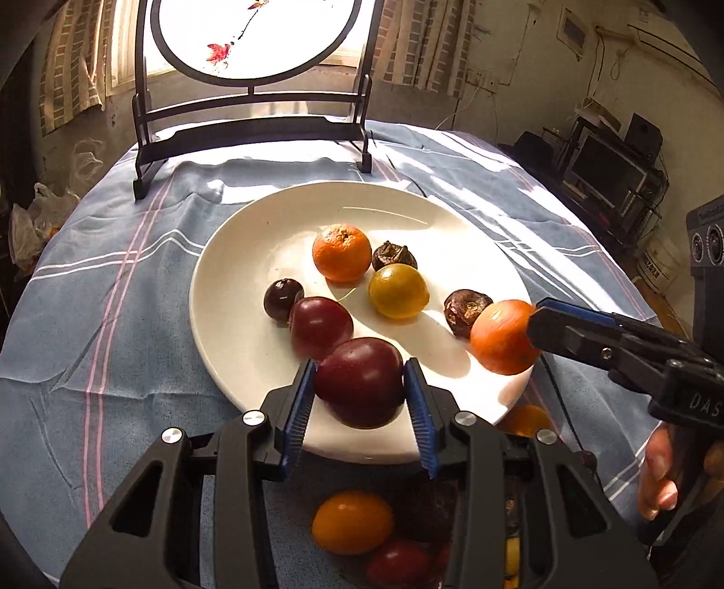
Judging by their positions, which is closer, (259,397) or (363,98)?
(259,397)

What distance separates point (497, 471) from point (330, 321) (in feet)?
0.379

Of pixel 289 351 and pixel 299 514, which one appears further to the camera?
pixel 289 351

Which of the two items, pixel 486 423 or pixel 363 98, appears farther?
pixel 363 98

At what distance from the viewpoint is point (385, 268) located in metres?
0.186

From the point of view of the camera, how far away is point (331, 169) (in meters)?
0.381

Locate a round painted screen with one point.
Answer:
(253, 36)

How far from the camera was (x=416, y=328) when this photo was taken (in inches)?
7.82

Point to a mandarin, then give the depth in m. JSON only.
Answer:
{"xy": [341, 253], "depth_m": 0.191}

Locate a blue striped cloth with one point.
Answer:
(113, 281)

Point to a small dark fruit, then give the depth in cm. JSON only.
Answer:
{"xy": [282, 299], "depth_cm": 16.9}

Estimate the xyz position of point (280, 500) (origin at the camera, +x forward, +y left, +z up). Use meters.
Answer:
(0.113, 0.041, -0.106)

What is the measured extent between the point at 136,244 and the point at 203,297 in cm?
15.0

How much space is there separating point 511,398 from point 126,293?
0.979 feet

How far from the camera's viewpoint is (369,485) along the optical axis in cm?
12.5

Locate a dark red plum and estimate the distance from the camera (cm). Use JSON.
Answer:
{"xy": [359, 380], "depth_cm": 10.3}

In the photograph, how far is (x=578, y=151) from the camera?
104.7cm

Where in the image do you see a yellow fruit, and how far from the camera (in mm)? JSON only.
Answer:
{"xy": [398, 291], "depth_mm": 180}

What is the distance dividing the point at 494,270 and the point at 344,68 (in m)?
1.045

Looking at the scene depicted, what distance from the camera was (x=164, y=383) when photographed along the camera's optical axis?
0.133m

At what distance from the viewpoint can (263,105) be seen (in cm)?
84.3

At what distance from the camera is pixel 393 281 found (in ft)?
0.592

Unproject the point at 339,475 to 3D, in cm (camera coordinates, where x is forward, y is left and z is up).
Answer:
(12.8, 1.1, -9.5)
